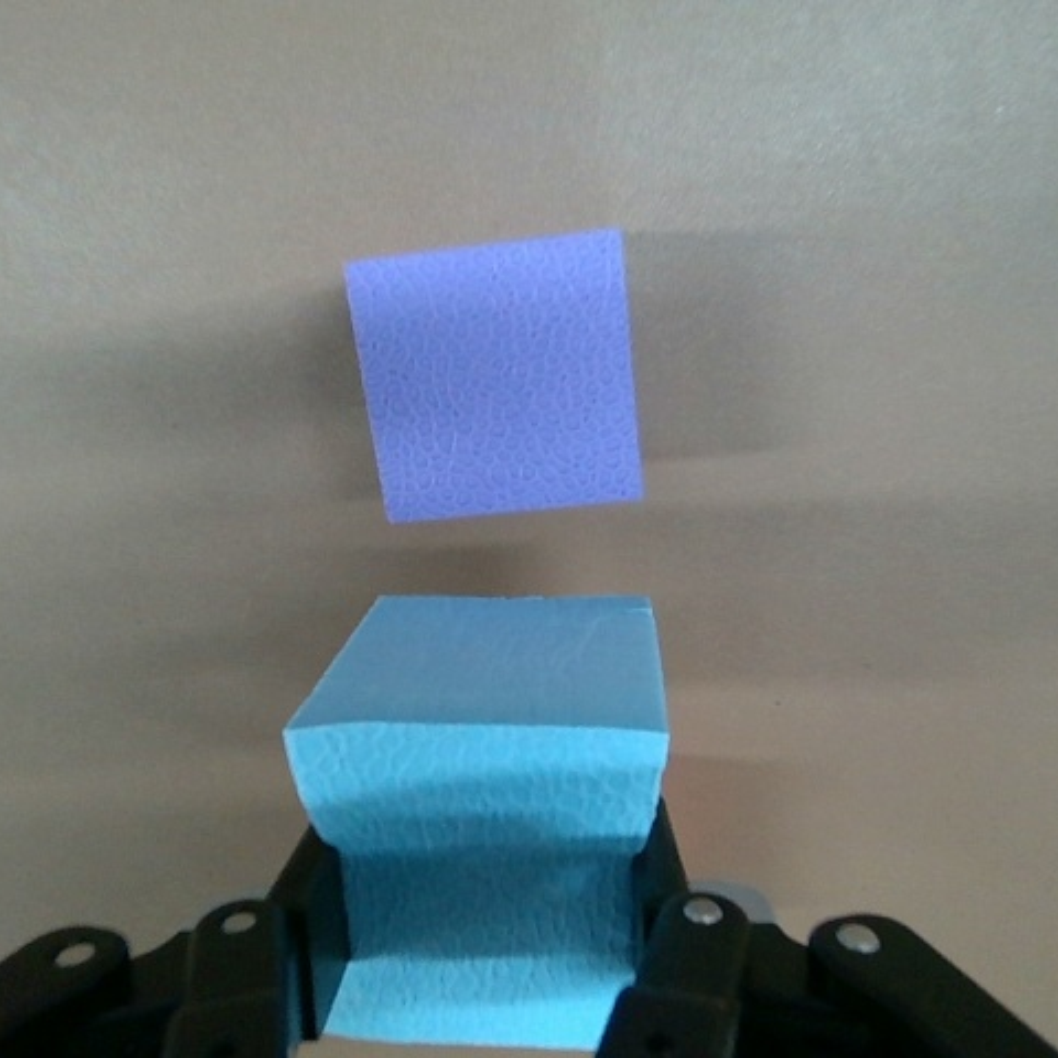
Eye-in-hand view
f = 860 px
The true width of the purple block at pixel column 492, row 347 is 5.8 centimetres.
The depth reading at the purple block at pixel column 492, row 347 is 18.2 centimetres.
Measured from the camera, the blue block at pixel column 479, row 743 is 12.6 centimetres away.
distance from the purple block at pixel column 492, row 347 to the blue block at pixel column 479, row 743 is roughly 9.0 centimetres
